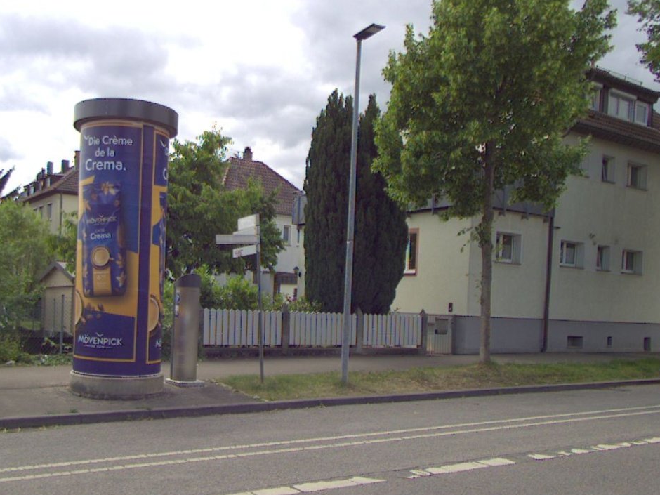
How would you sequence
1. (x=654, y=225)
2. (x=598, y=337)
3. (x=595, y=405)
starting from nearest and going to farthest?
(x=595, y=405)
(x=598, y=337)
(x=654, y=225)

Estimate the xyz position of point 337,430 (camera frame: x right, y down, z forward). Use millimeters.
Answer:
(89, 2102, 8282)

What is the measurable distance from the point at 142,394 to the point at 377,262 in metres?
9.82

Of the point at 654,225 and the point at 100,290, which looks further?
the point at 654,225

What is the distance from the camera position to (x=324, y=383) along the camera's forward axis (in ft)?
38.7

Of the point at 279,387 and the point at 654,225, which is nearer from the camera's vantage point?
the point at 279,387

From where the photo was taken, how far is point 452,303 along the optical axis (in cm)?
2081

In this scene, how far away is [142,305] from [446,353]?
33.3 ft

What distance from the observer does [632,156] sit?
2645 cm

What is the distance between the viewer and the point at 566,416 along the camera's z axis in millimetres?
10343

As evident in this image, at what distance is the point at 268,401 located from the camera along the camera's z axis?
10383 millimetres

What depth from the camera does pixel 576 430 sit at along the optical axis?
9.12 meters

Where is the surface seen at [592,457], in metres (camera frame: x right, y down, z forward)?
(2.66, 2.09, 7.51)

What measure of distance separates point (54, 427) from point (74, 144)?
4.31 metres

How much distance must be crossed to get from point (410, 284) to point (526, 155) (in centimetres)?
696

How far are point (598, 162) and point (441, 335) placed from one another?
9.11m

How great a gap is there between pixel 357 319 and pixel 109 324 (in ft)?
31.4

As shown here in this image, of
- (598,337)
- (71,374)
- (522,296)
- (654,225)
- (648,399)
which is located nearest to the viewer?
(71,374)

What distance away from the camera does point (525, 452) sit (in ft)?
25.1

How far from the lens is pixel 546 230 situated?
75.5ft

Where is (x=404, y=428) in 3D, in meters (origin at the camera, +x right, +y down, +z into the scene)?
(0.91, 2.16, 8.67)

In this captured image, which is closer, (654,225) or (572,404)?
(572,404)

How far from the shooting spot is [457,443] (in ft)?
25.6
